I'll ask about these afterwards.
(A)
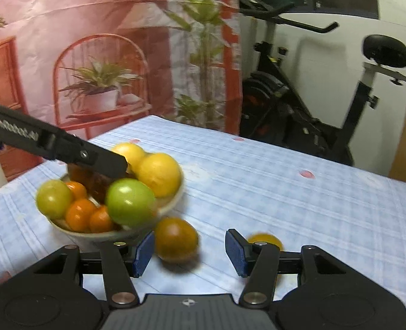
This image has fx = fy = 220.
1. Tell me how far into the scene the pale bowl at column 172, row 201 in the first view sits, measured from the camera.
~9.7 inches
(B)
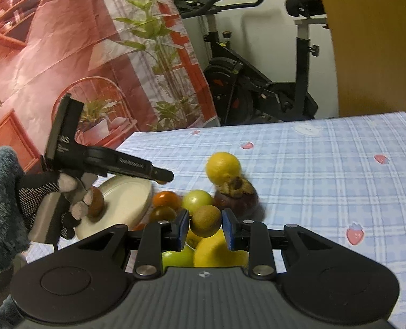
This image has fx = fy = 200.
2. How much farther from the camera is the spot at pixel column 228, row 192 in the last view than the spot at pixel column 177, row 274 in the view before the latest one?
1.8 inches
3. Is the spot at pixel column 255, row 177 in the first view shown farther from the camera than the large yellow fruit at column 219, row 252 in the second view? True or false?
true
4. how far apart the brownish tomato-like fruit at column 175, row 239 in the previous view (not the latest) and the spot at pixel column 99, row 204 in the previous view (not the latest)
~4.2 inches
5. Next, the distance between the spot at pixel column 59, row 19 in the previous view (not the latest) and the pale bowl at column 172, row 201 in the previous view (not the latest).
~33.5 inches
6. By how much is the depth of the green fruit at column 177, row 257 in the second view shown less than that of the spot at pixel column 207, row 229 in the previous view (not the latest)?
1.4 inches
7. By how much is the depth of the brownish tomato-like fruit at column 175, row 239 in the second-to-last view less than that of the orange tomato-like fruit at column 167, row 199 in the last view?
4.4 inches
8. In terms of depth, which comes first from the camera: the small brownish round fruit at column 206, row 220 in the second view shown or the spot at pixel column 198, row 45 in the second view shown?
the small brownish round fruit at column 206, row 220 in the second view shown
